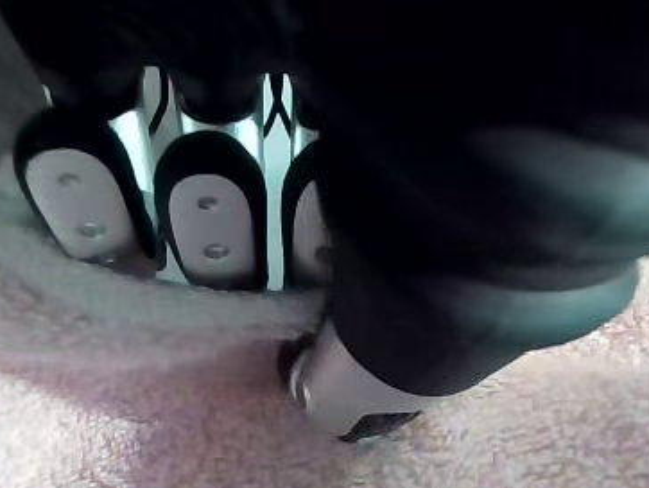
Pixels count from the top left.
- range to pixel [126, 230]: 0.105 metres.
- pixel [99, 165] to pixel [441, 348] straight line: 0.070 metres.
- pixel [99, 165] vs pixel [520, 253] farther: Pixel [99, 165].
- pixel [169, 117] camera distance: 0.112 metres.
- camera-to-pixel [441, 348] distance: 0.078 metres.
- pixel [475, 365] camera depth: 0.080 metres.
